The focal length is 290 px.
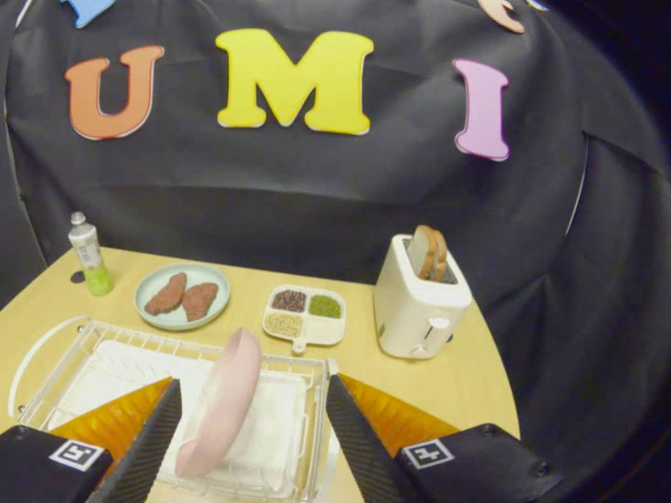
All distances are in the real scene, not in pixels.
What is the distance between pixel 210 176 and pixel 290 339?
48.9 cm

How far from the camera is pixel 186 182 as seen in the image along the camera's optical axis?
26.20 inches

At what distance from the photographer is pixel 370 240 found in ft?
2.588

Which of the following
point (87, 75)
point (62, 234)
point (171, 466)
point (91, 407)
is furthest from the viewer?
point (62, 234)

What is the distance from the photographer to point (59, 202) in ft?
1.993

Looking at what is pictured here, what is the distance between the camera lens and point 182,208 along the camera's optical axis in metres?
0.700

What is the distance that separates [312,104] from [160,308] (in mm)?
617

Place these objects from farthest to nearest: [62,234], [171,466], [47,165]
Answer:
1. [62,234]
2. [47,165]
3. [171,466]

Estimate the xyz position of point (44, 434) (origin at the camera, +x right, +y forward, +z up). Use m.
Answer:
(-0.087, 0.038, -0.069)

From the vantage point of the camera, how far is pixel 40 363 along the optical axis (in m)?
0.282

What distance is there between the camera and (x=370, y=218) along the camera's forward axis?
29.82 inches

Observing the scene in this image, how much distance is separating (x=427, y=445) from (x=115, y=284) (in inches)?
28.68

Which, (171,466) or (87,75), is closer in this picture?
(171,466)

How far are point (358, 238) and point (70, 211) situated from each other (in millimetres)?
888

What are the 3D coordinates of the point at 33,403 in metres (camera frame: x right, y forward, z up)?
(-0.382, 0.172, -0.236)

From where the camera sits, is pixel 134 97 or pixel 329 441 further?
pixel 134 97

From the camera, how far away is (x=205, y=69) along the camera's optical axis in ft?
1.705

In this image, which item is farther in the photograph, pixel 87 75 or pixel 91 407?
pixel 87 75

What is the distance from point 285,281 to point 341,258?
0.618 feet

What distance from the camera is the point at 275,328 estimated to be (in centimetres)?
52.2

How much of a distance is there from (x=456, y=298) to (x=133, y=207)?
0.822 meters

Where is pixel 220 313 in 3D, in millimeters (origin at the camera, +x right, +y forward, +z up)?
(-228, 548, -144)

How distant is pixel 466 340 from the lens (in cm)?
60.1
